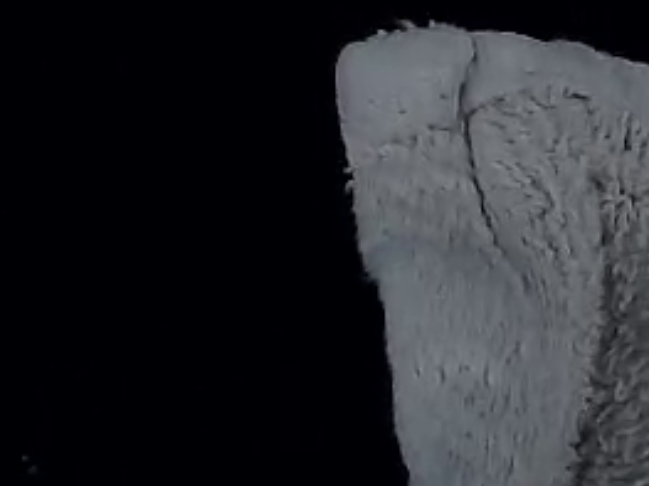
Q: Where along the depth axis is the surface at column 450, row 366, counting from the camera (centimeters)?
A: 12.5 centimeters or so.
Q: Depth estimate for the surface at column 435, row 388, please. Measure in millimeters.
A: It's 124 millimeters away.
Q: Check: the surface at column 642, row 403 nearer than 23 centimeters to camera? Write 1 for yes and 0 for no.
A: 1
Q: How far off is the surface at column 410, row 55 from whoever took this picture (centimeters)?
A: Looks like 13.7 centimeters.
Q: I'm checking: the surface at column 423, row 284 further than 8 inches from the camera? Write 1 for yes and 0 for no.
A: 0
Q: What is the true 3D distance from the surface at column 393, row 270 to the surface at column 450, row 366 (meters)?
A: I'd say 0.011 meters.
